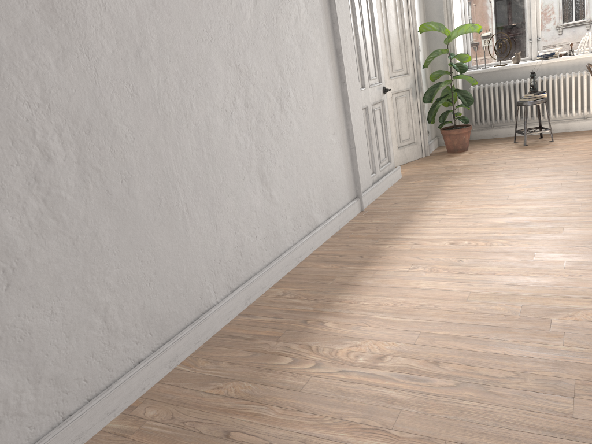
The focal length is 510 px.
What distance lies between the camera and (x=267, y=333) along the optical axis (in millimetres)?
2817

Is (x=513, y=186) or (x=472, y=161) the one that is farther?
(x=472, y=161)

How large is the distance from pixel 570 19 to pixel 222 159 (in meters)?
5.63

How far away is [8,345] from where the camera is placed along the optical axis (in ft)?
6.28

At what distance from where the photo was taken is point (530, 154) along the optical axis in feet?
19.0

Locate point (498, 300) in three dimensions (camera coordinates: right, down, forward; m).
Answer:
(1.08, 0.39, 2.73)

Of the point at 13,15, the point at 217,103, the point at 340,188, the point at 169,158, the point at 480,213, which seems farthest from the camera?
the point at 340,188

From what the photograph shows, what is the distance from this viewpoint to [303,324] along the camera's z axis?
2852 mm

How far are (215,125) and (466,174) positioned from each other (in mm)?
3335

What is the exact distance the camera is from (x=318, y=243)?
4037 millimetres

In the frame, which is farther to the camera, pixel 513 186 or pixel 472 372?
pixel 513 186

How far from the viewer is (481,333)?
8.04 ft

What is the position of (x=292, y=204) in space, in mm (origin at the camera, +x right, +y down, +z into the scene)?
(-23, -161, 3744)

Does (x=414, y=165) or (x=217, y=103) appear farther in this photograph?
(x=414, y=165)

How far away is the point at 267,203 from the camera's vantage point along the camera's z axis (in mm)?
3450

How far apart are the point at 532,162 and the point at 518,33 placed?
2.32 metres

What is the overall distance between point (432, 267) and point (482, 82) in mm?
4596

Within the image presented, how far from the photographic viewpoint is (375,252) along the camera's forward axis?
3.72 m

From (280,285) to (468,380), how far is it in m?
1.56

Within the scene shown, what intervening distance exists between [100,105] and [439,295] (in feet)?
6.62

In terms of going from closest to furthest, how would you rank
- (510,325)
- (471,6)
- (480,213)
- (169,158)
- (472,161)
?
(510,325)
(169,158)
(480,213)
(472,161)
(471,6)

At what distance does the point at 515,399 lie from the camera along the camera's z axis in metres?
1.97

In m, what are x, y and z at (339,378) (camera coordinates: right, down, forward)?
(0.19, 0.68, 2.30)
